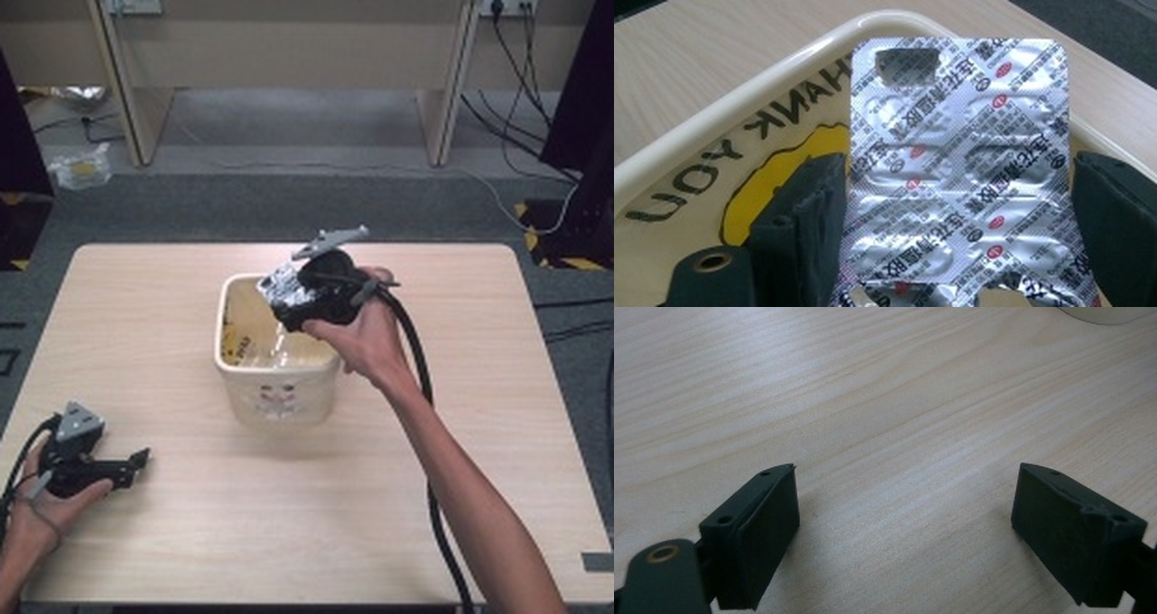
* **the surface at (693, 34) farther than the blister pack at (960, 151) by (inches):** 11.9
* **the surface at (1055, 302) z-depth (inches):** 3.1
* **the surface at (715, 155) compared to the surface at (743, 69), nearer:** surface at (715, 155)
